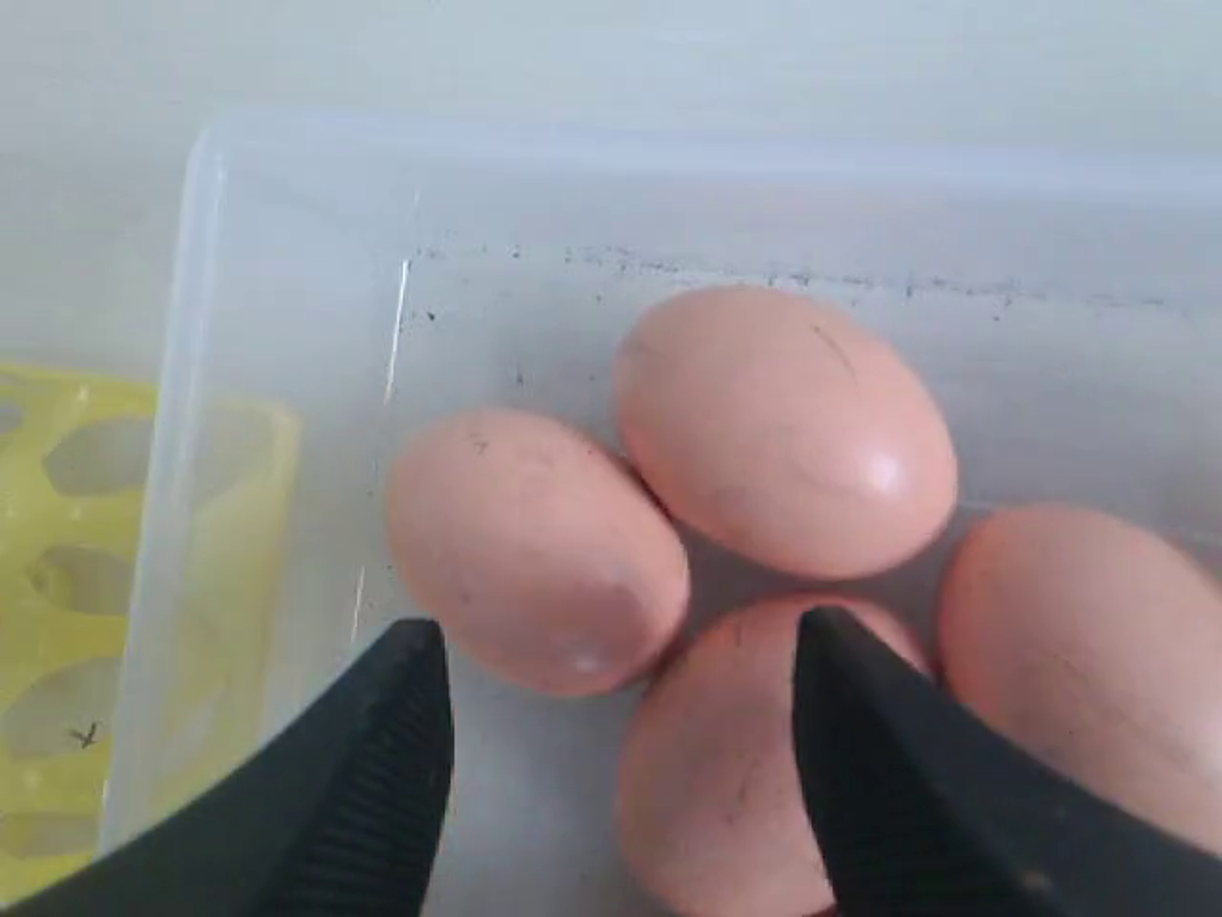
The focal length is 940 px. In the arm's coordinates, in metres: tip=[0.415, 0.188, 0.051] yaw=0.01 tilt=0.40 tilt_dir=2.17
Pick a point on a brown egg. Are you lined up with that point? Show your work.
Brown egg: at (527, 539)
Going straight down, the gripper lands at: (658, 626)
Error right in the image ≈ -0.020 m
Error up in the image ≈ 0.013 m
Image right, in the arm's axes = (cos(yaw), sin(yaw)) = (cos(0.01), sin(0.01)) = (1.000, 0.010)
Image up, in the arm's axes = (-sin(yaw), cos(yaw)) = (-0.010, 1.000)
Move = error right × image right + error up × image up = -0.020 × (1.000, 0.010) + 0.013 × (-0.010, 1.000) = (-0.020, 0.013) m
Goal = tip + move = (0.415, 0.188) + (-0.020, 0.013) = (0.395, 0.201) m
Distance to move = √((-0.020)² + 0.013²) = 0.024 m
Lined up (within 0.02 m)? 0.024 ≥ 0.02, so no
